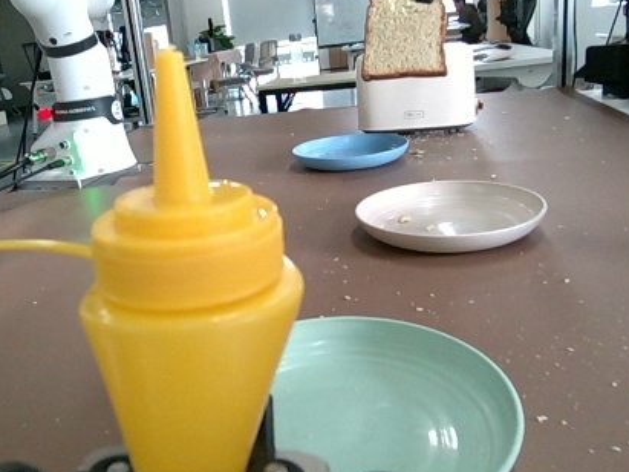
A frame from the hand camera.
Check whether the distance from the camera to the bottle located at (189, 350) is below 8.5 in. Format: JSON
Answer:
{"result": true}
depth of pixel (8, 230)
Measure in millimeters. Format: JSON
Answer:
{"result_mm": 804}
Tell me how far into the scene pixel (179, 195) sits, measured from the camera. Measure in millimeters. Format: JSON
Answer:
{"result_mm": 97}
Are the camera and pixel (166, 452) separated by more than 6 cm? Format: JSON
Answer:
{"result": true}
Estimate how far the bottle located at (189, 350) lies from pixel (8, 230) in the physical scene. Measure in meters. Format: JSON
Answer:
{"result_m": 0.819}
